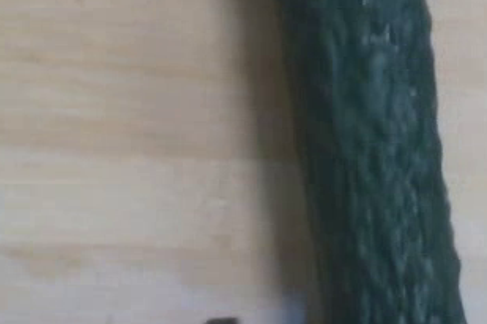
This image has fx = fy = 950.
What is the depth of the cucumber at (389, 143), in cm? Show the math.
Physical size: about 3.2 cm
Opposite edges: (302, 155), (438, 137)
Size in the image = sqrt((438 - 302)^2 + (155 - 137)^2) = 137 px
Depth = focal length * physical size / size in the image = 950 * 3.2 / 137 = 22.2 cm
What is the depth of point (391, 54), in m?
0.216
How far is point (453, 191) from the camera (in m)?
0.257
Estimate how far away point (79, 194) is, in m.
0.242
